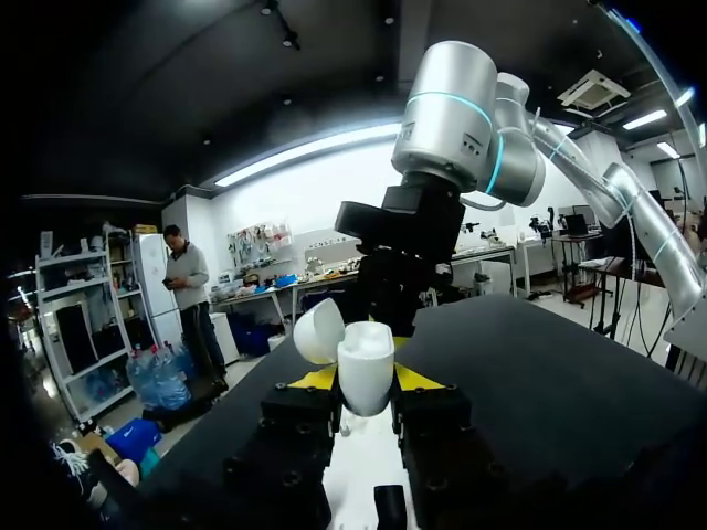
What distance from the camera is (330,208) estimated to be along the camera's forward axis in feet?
10.349

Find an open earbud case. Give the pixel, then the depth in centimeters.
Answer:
[365, 370], 9.1 centimeters

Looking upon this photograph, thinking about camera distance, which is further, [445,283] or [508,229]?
[508,229]

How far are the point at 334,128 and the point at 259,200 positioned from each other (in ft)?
5.331

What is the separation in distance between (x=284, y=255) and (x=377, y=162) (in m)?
1.901

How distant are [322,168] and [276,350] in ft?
10.410

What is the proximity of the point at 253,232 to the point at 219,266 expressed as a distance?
0.913 m

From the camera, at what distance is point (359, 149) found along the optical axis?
3.064m

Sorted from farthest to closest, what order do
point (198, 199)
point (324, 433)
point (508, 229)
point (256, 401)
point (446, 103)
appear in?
point (198, 199) > point (508, 229) > point (256, 401) > point (446, 103) > point (324, 433)

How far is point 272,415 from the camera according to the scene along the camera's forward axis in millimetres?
68

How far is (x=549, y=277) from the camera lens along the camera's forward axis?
9.859 ft

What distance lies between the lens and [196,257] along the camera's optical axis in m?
1.725

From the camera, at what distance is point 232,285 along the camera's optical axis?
2.982 m

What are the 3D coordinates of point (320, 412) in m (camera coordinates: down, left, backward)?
(0.046, 0.017, -0.070)

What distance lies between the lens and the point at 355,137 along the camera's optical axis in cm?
261.9

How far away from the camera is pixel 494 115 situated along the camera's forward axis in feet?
0.583

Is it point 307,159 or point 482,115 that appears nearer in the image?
point 482,115

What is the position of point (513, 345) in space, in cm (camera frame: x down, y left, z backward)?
(11.9, -25.5, -34.6)
